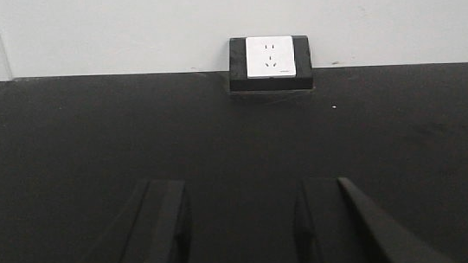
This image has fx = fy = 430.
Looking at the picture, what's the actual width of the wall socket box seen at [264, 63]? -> 14.4 centimetres.
